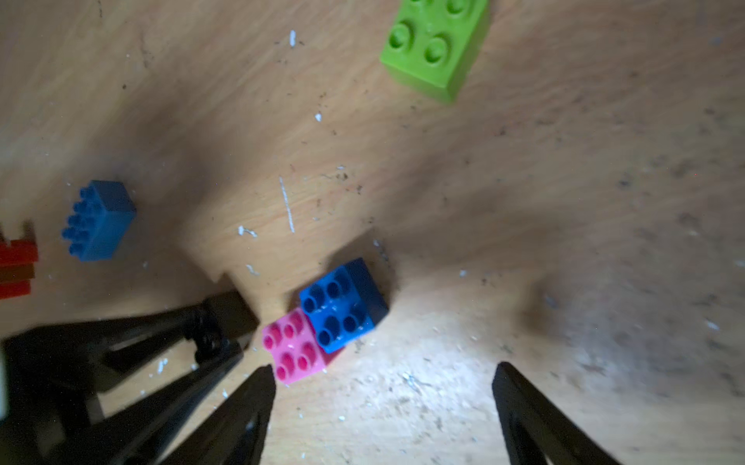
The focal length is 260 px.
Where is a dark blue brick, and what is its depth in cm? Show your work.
Pixel: (345, 307)
Edges: (311, 322), (376, 288)
Size in the image = sqrt((376 - 311)**2 + (322 - 288)**2) = 73 px
Real size ~ 3.6 cm
Depth = focal length * real size / size in the image = 260 * 3.6 / 73 = 12.8 cm
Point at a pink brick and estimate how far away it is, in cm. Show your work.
Pixel: (288, 336)
Edges: (281, 317), (314, 372)
Size in the image = sqrt((314 - 281)**2 + (372 - 317)**2) = 64 px
Real size ~ 3.2 cm
Depth = focal length * real size / size in the image = 260 * 3.2 / 64 = 13.0 cm
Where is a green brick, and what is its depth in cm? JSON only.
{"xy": [438, 31], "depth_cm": 9.7}
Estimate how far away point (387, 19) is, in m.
0.12
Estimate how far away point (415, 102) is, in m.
0.12
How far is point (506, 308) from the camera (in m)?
0.11
